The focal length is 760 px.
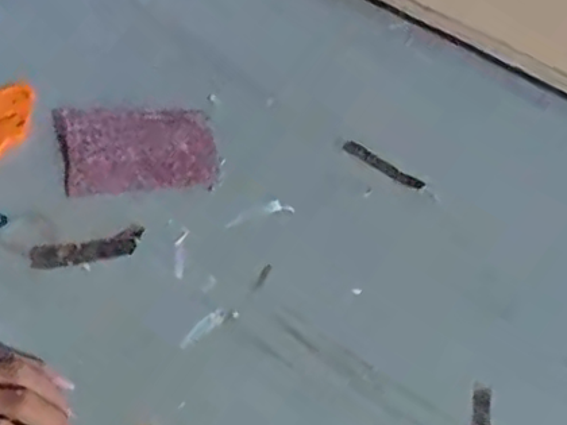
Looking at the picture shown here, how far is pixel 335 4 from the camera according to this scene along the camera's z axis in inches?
30.45

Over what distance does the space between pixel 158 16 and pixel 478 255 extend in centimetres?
43.7

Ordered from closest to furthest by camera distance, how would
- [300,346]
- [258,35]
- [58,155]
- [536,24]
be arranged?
[300,346], [58,155], [258,35], [536,24]

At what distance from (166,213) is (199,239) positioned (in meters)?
0.033

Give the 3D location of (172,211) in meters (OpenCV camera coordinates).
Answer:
(-0.087, -0.001, 0.588)

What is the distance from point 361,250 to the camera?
1.941ft

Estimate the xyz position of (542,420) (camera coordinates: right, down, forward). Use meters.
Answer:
(0.166, 0.134, 0.522)

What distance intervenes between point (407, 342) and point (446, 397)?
1.79 inches

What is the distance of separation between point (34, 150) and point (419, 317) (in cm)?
33.2

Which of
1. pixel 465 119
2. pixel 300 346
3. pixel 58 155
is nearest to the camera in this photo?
pixel 300 346

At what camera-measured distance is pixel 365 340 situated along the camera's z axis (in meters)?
0.548

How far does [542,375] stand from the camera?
21.24 inches

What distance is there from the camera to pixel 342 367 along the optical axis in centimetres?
53.4

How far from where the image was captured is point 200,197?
1.975 ft

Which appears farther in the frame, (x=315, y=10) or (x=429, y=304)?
(x=315, y=10)

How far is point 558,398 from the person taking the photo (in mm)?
532

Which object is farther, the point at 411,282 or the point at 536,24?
the point at 536,24

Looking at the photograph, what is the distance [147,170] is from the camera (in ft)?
1.980

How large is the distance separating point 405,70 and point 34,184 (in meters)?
0.358

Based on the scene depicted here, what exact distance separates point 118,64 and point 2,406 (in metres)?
0.454

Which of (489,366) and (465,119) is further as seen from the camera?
(465,119)

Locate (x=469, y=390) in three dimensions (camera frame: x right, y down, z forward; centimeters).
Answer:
(12.2, 11.7, 52.8)

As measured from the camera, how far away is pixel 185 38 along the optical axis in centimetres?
78.4
